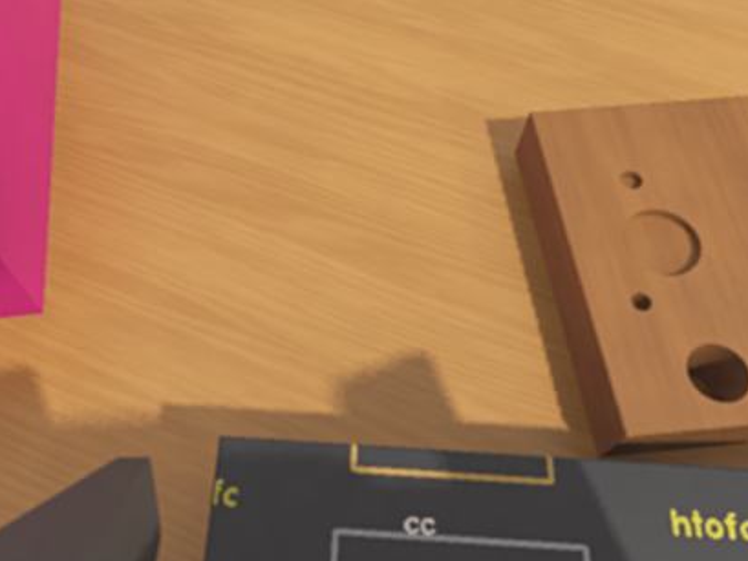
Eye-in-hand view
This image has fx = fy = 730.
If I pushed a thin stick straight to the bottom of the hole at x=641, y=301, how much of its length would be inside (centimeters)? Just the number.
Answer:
0.6
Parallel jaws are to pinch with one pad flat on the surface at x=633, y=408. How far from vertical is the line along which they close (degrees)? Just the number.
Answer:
0
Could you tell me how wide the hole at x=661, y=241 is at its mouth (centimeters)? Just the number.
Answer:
2.4
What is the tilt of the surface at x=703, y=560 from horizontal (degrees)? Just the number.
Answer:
0
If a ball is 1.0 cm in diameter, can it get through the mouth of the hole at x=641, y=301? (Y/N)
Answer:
N
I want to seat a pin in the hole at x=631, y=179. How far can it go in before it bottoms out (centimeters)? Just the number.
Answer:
0.3
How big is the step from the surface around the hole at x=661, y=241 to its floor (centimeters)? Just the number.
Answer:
0.4
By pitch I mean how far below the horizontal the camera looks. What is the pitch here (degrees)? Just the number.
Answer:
62
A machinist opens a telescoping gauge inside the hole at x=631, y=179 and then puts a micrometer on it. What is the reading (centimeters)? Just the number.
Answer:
0.7
